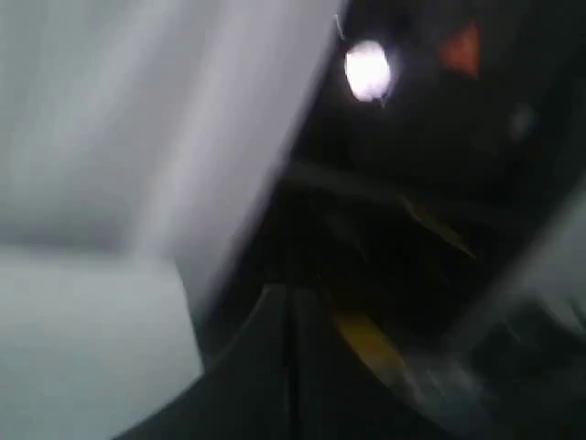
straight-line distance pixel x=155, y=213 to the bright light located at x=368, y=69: 0.75 metres
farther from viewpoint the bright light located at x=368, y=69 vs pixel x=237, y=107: The bright light located at x=368, y=69
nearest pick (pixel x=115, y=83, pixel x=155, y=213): Pixel x=115, y=83
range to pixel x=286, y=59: 0.87 metres
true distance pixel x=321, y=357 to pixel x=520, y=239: 1.61 metres
